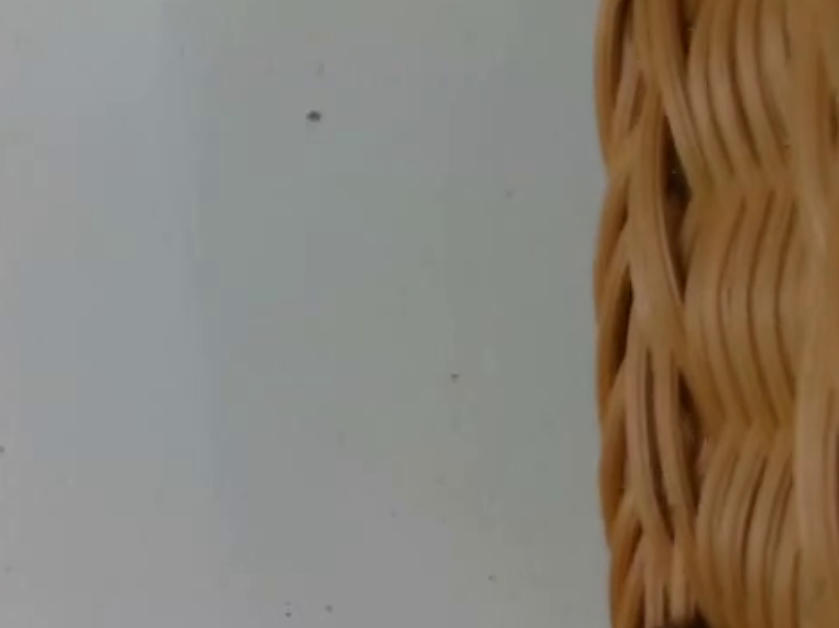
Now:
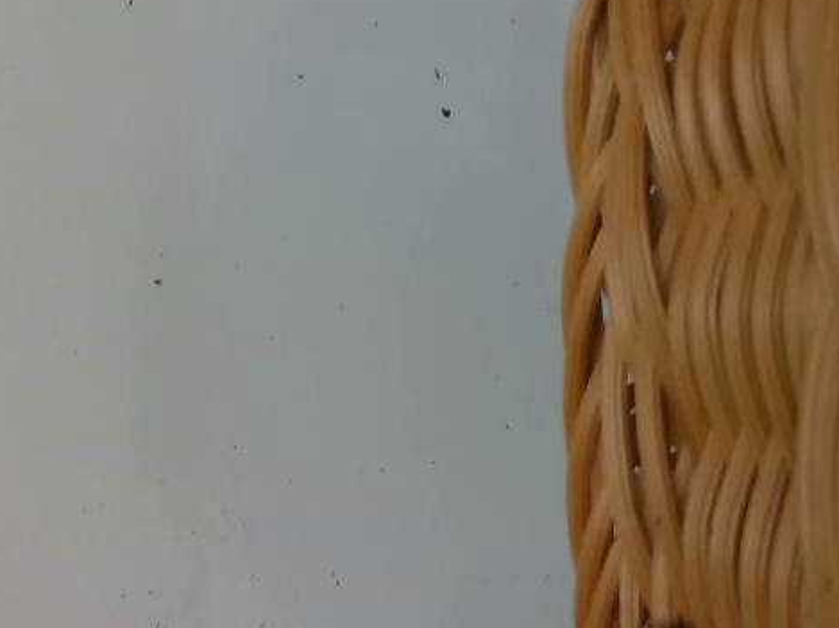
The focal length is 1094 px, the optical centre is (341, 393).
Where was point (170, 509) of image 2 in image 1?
[350, 476]
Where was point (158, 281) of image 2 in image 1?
[302, 117]
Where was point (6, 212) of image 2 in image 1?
[54, 30]
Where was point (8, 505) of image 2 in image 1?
[97, 483]
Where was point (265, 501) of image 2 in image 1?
[504, 456]
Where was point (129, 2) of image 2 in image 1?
out of view
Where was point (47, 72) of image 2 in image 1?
out of view
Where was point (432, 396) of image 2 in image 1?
hidden
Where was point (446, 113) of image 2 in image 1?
out of view
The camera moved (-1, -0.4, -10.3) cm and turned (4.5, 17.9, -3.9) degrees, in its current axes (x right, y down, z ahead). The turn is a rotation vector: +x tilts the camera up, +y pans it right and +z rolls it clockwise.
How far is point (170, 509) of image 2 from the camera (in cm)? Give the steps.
Same point in image 1: (350, 476)
Lens distortion: small
With the camera's turn undone = (350, 476) rotated by (-4.5, -17.9, 3.9) degrees = (-13, 558)
Disparity in x = -13 − 170 = -183 px
Pixels from centre = -13 − 341 = -354 px
Depth = (focal length × move right − pixels from centre × move ahead) ÷ disparity = (1094 × (-1) − (-354) × (-10.3)) ÷ (-183) = (-1094 − 3646.2) ÷ (-183) = -4740.2 ÷ (-183) = 25.9 cm
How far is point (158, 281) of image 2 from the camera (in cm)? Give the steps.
Same point in image 1: (302, 117)
Lens distortion: small
With the camera's turn undone = (302, 117) rotated by (-4.5, -17.9, 3.9) degrees = (-35, 180)
Disparity in x = -35 − 158 = -193 px
Pixels from centre = -35 − 341 = -376 px
Depth = (focal length × move right − pixels from centre × move ahead) ÷ disparity = (1094 × (-1) − (-376) × (-10.3)) ÷ (-193) = (-1094 − 3872.8) ÷ (-193) = -4966.8 ÷ (-193) = 25.7 cm
